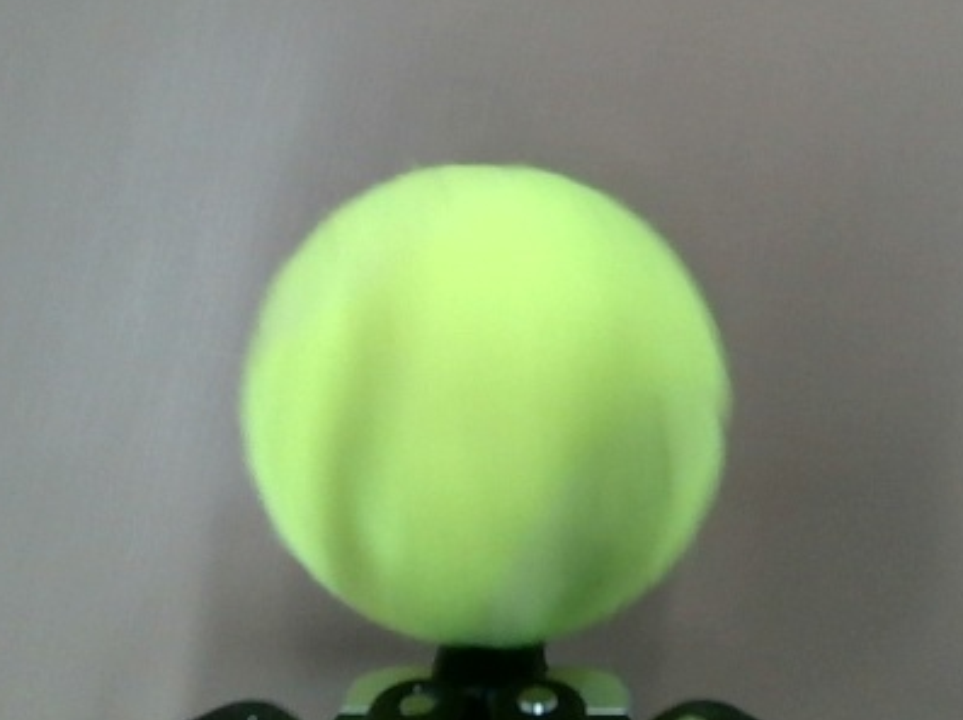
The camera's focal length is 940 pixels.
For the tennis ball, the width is 77 millimeters.
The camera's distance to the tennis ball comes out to 137 millimeters.
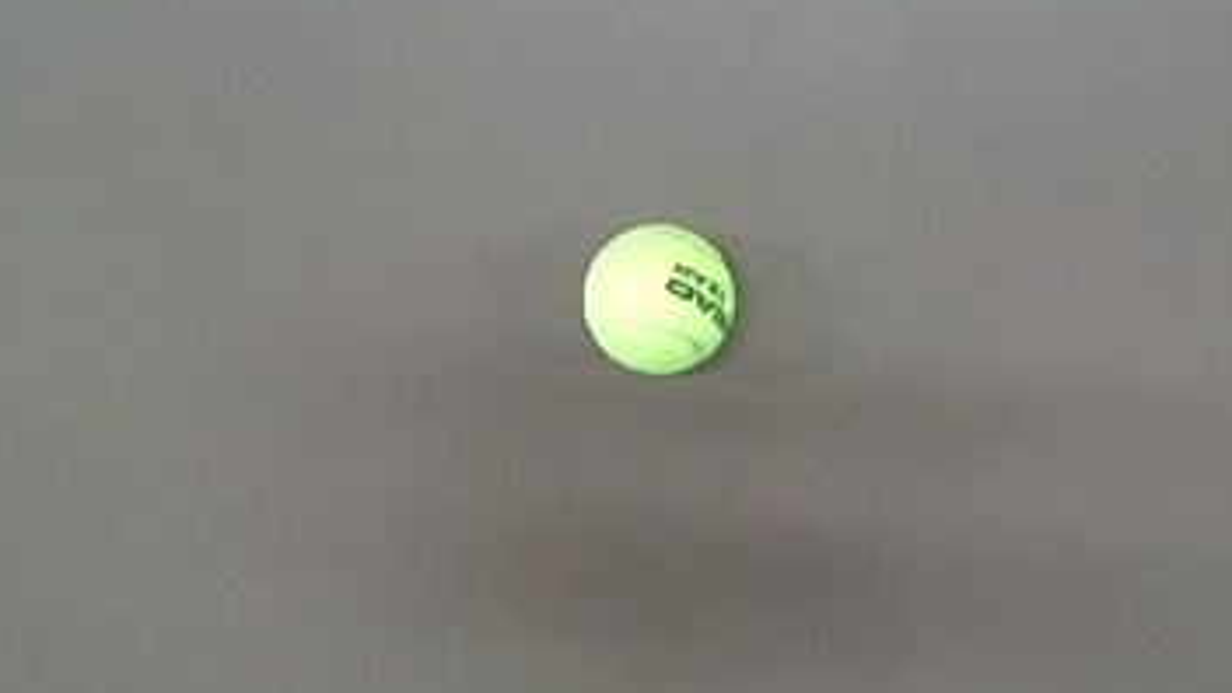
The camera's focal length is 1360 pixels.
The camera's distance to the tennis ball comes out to 568 millimeters.
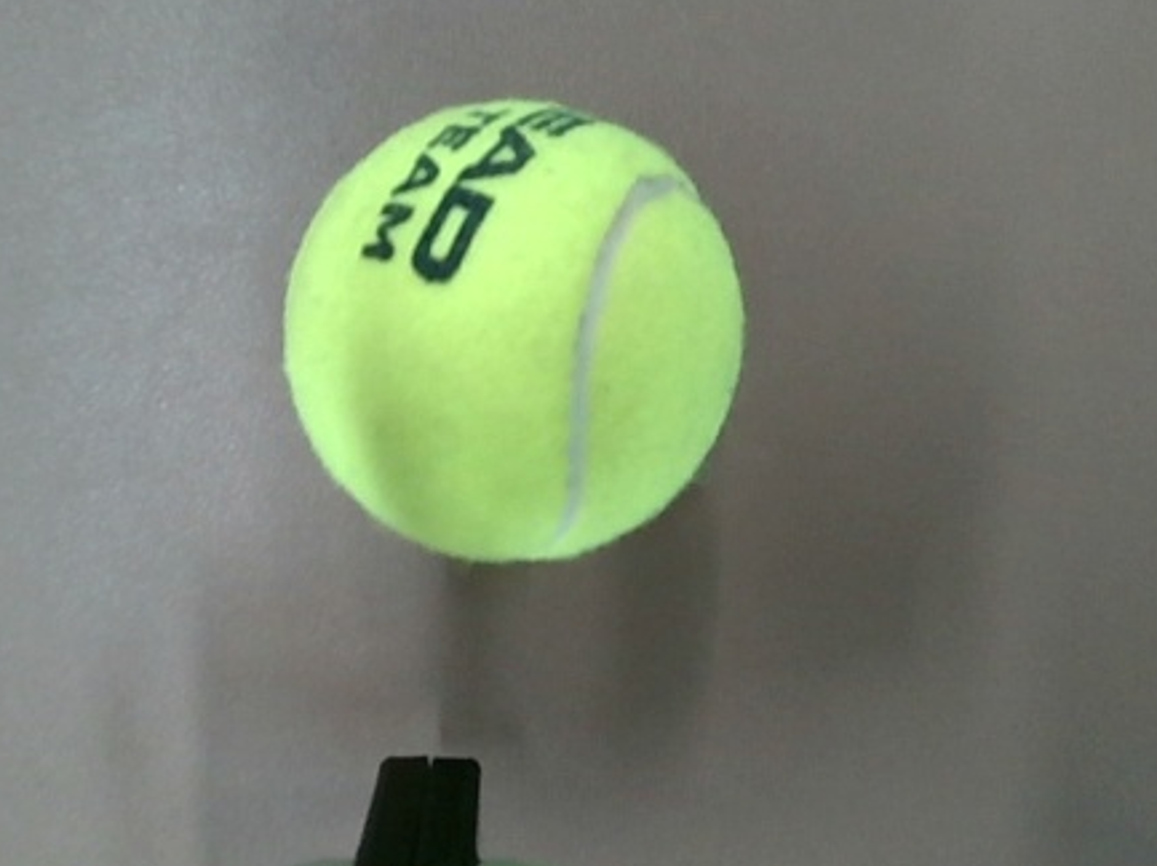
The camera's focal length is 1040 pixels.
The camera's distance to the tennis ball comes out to 122 millimeters.
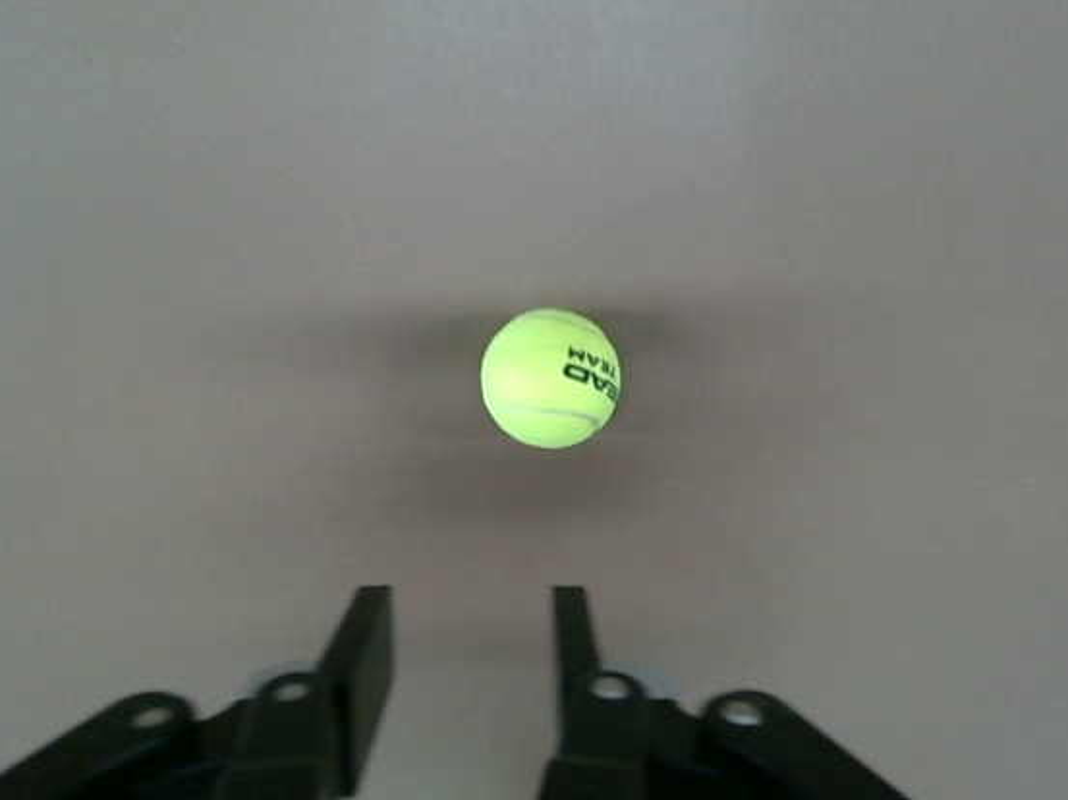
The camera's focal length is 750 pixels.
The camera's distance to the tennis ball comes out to 327 millimeters.
